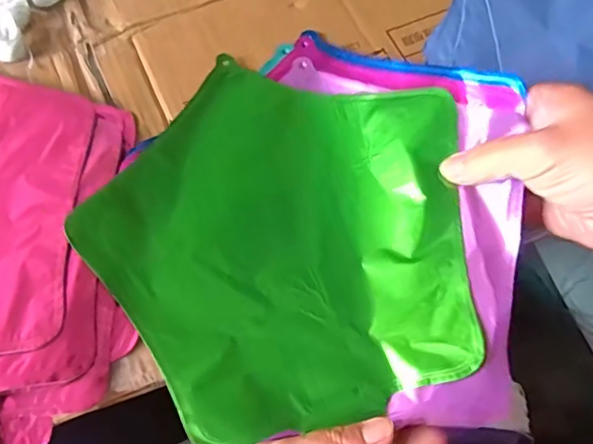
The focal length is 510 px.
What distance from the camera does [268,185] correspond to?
0.331 m

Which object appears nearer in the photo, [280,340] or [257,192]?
[280,340]

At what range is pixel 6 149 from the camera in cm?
31.0

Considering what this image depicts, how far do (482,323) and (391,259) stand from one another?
0.191 feet

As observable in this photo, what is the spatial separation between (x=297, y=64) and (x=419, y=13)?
0.104 m

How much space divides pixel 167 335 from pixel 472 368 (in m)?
0.164

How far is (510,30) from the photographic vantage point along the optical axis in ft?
1.275

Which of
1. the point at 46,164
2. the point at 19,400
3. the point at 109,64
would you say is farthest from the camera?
the point at 109,64

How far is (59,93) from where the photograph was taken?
332mm

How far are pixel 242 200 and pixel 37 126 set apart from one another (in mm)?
142

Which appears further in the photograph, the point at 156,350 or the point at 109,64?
the point at 109,64

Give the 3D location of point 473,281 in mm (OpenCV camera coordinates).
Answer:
(93, 32, 283)

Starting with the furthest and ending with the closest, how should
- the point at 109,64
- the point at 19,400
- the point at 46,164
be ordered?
the point at 109,64, the point at 46,164, the point at 19,400

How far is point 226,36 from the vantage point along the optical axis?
374 millimetres

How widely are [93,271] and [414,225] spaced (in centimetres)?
19.0

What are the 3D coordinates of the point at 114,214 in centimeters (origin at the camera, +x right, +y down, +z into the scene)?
(-11.2, -0.5, 30.3)

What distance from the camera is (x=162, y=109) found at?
348mm

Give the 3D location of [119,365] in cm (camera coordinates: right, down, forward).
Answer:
(-10.1, 8.2, 27.9)

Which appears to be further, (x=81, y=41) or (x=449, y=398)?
(x=81, y=41)

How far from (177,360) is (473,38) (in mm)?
305

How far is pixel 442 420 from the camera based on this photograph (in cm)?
26.8

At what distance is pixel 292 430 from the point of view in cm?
26.8

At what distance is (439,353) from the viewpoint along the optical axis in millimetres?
274
